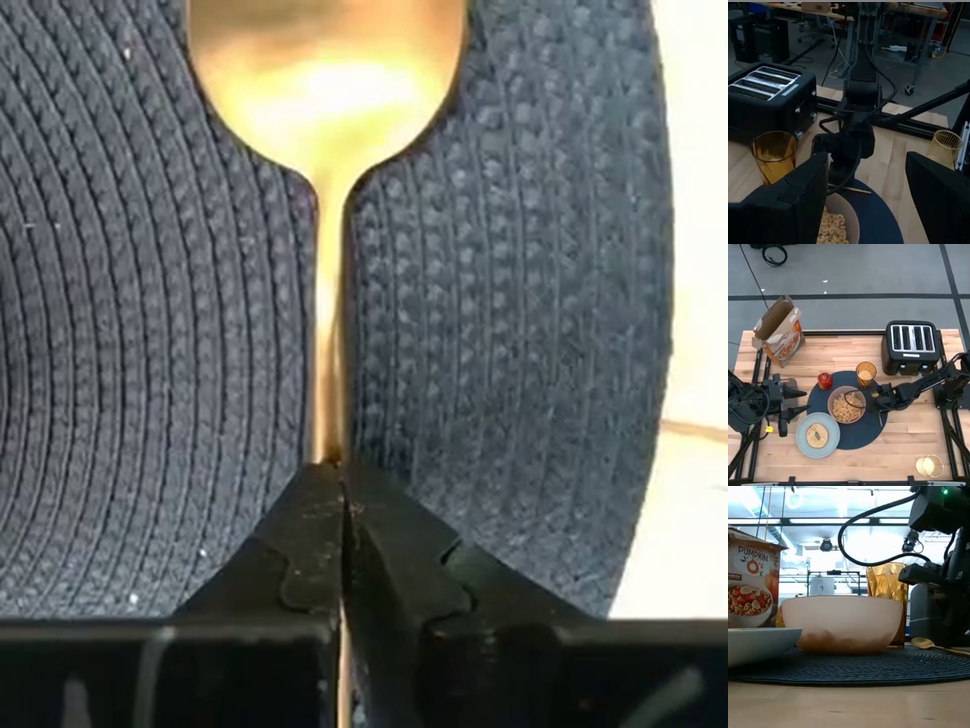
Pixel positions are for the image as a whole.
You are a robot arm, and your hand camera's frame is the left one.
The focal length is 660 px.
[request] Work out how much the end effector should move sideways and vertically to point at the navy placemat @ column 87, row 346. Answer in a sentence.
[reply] Move 4.8 cm to the left and 1.5 cm up to align with the navy placemat @ column 87, row 346.
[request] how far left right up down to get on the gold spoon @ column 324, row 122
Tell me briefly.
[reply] About 0.4 cm to the left and 5.6 cm up.
